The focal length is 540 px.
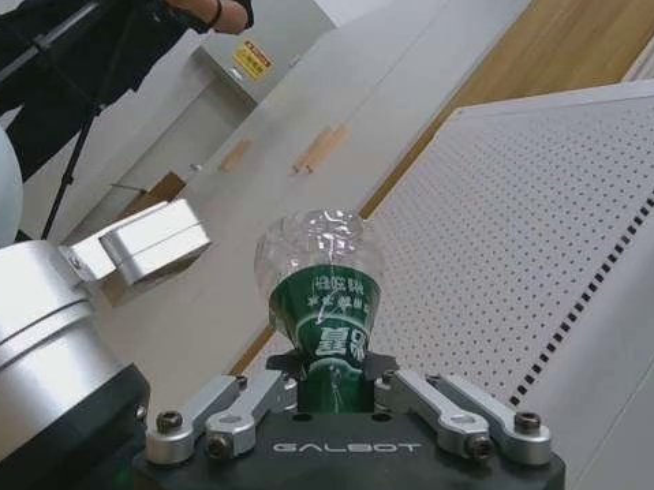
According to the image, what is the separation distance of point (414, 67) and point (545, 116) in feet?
1.958

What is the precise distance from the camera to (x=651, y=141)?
67.5 cm

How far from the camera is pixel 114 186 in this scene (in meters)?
2.727

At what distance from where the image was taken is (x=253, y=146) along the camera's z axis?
2.024m

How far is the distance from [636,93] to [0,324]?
0.823 metres

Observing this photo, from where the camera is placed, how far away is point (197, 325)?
48.34 inches

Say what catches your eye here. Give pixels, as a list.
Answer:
- bottle (322,283)

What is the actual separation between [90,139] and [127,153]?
0.190 metres

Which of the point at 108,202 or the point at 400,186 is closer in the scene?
the point at 400,186

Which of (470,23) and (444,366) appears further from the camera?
(470,23)

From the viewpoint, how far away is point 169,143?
9.276 feet

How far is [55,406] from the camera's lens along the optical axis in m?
0.167

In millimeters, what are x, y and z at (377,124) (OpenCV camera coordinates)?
(120, -288, 1294)

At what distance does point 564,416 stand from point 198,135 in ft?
8.622

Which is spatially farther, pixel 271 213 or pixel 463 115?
pixel 271 213

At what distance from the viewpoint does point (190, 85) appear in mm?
2838

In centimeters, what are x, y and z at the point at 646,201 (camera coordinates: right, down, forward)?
(36.2, -5.0, 62.2)

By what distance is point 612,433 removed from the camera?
0.605m
